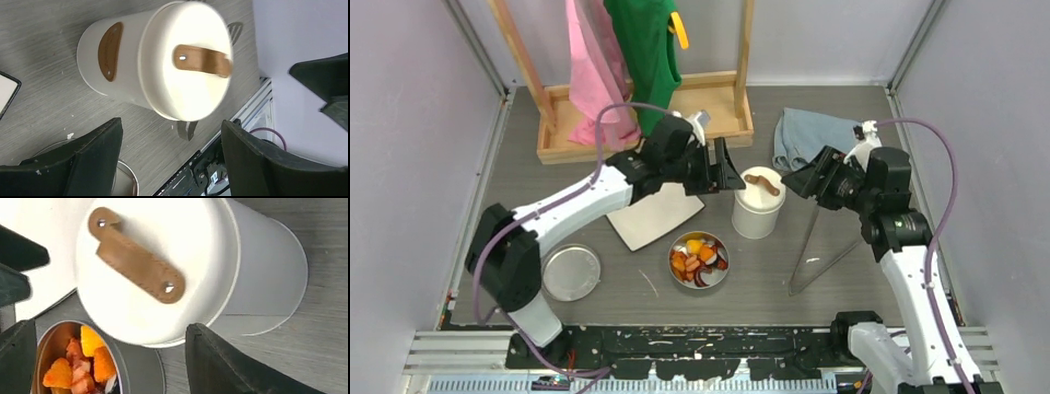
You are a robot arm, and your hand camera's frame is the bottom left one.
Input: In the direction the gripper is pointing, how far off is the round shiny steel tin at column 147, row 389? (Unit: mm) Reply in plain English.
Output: About 80 mm.
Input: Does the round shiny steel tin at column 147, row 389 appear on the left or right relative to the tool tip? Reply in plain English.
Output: Pretty sure it's right.
